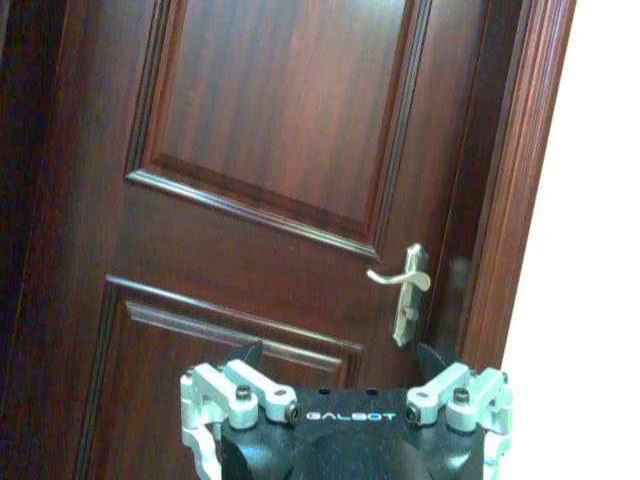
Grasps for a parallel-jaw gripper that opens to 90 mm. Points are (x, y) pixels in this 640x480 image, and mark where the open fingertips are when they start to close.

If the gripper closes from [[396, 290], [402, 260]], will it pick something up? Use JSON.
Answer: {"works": true}

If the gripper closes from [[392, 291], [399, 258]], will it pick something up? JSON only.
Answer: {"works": true}

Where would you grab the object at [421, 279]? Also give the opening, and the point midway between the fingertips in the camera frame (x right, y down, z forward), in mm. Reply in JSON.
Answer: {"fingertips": [[391, 289], [395, 263]], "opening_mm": 35, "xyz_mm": [123, 43, 587]}

